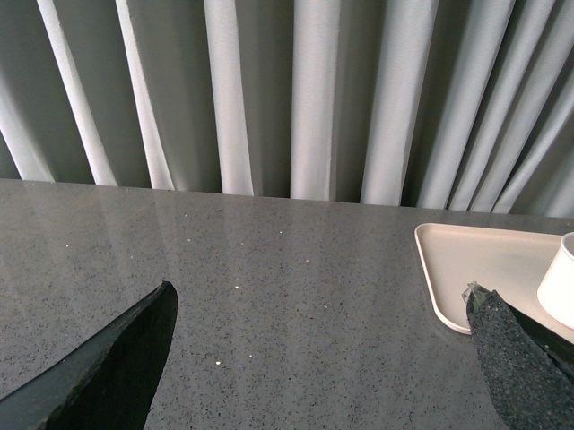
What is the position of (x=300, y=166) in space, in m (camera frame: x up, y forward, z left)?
(0.094, 0.627, -0.026)

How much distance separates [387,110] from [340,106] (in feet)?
0.240

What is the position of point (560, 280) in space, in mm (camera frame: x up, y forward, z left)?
(-66, 384, -297)

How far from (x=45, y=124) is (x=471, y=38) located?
72.6 centimetres

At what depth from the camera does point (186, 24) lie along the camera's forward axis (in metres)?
0.545

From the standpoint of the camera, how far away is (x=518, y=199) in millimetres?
621

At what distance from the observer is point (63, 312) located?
416 millimetres

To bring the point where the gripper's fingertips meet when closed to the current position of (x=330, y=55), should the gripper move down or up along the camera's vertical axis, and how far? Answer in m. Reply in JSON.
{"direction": "up", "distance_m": 0.258}

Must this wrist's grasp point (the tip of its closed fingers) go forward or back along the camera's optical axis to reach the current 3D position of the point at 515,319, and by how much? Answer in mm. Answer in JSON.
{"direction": "back", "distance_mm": 21}

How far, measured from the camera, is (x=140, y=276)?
1.543 feet

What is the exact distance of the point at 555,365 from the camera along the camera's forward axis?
0.226 feet

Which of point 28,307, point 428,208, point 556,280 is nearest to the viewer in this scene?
point 556,280

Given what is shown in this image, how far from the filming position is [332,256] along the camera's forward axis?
514mm

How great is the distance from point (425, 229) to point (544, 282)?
7.14 inches

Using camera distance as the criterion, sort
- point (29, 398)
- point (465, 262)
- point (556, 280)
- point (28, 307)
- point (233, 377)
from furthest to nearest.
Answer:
1. point (465, 262)
2. point (28, 307)
3. point (556, 280)
4. point (233, 377)
5. point (29, 398)

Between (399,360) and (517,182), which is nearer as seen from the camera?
(399,360)

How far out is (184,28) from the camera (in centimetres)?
54.5

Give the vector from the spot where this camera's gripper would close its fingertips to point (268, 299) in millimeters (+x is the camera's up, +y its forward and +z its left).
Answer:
(-76, 335, 30)

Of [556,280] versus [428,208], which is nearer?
[556,280]

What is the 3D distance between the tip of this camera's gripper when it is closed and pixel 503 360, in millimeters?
47

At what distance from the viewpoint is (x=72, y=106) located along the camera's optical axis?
601mm

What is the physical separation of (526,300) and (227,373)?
0.373 metres

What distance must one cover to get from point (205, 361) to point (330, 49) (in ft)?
1.441

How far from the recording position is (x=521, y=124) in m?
0.527

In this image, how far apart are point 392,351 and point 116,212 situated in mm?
493

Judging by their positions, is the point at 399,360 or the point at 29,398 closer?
the point at 29,398

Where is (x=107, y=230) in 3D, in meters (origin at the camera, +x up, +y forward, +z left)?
(-0.017, 0.564, 0.283)
